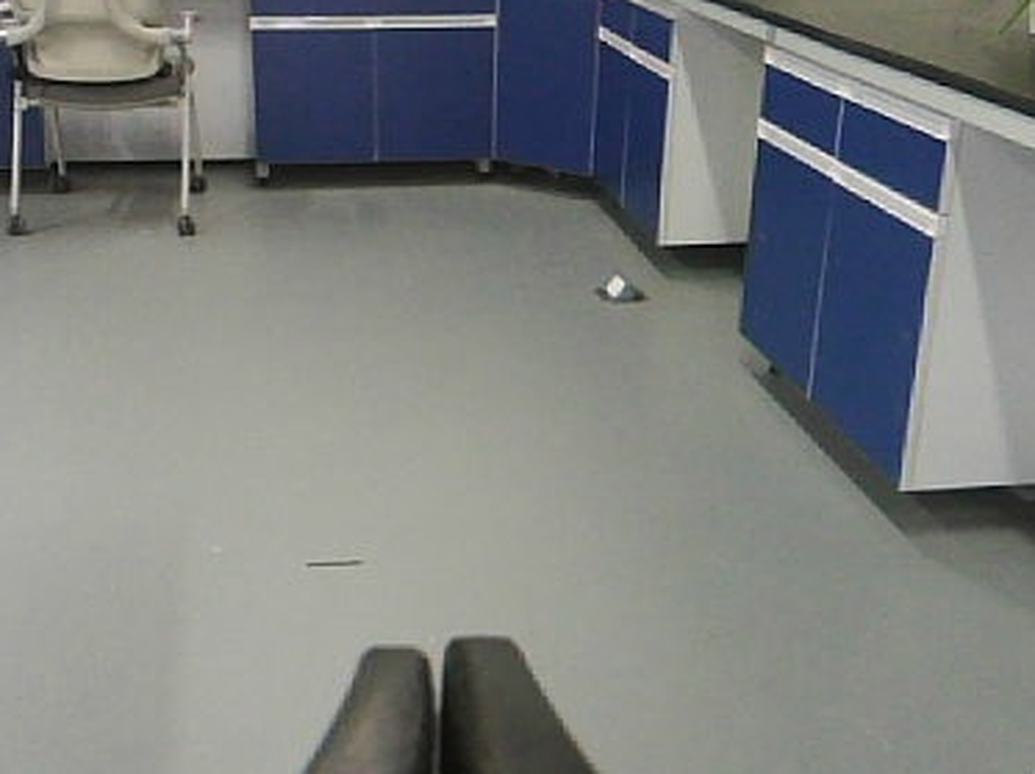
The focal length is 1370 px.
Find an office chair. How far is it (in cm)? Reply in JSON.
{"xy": [98, 48], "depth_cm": 381.9}
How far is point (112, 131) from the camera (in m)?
4.677
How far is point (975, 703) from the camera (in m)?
1.834
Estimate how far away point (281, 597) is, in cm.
207.1
